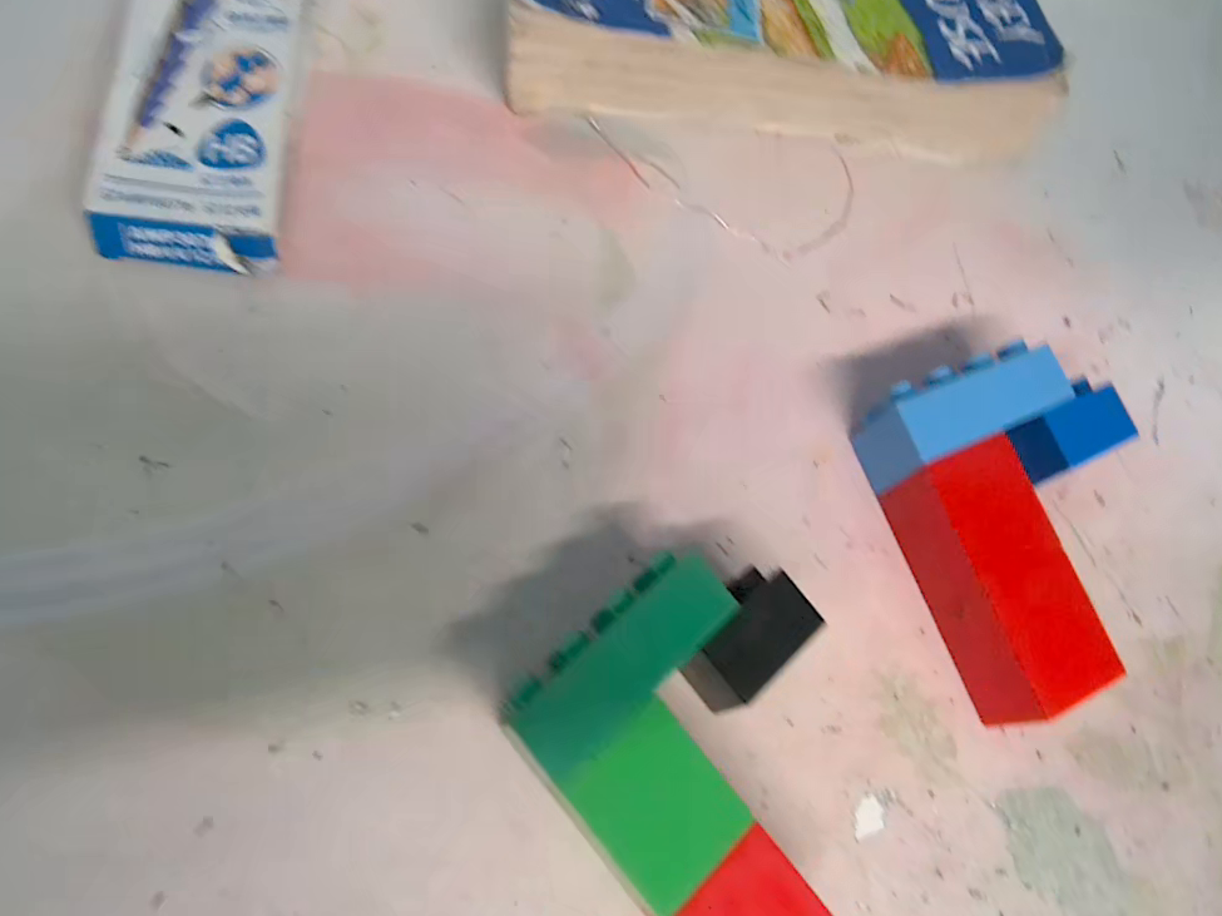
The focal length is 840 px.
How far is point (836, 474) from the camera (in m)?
0.279
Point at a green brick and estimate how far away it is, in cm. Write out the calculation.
Location: (663, 813)
Endpoints: (607, 744), (710, 873)
Size in pixels = √((710 − 607)² + (873 − 744)²) = 165 px
Physical size ≈ 3.9 cm
Depth = focal length × physical size ÷ size in pixels = 840 × 3.9 ÷ 165 = 19.9 cm
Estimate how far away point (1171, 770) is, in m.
0.278
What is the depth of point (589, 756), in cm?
20.6
